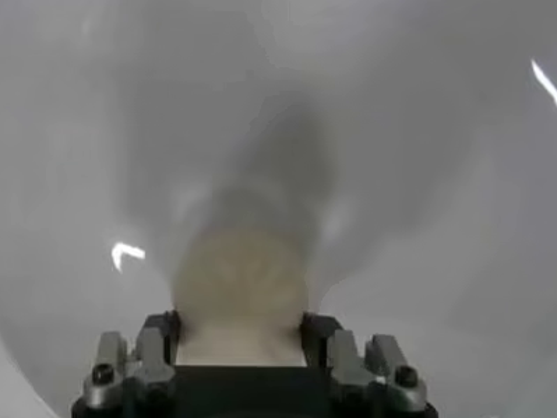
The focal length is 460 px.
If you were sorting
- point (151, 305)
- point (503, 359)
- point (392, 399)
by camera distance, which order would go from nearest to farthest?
point (392, 399) → point (151, 305) → point (503, 359)

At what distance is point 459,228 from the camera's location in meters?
0.257

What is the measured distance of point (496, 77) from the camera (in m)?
0.245

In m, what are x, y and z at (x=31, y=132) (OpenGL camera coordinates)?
(-0.121, 0.038, -0.213)

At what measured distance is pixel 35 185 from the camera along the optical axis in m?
0.217

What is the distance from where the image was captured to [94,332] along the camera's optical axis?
0.769 feet

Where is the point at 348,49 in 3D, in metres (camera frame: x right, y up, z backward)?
(0.034, 0.079, -0.239)

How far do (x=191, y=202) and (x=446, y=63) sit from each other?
5.71 inches

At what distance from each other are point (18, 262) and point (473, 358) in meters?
0.247

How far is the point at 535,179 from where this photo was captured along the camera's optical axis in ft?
0.832

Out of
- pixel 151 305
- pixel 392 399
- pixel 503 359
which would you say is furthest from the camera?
pixel 503 359

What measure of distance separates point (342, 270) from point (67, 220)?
147 millimetres

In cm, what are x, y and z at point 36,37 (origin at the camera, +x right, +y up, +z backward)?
(-11.3, 8.1, -20.5)

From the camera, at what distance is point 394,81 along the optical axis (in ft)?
0.800

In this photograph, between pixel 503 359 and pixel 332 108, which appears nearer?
pixel 332 108

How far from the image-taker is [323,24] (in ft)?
0.772

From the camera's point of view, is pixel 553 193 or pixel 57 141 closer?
pixel 57 141

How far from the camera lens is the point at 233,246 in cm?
23.9

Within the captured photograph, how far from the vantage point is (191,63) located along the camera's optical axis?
0.754 feet

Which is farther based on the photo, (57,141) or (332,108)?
(332,108)

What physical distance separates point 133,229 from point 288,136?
0.309 ft

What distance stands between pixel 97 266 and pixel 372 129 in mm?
160

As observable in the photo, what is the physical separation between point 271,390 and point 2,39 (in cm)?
19.1
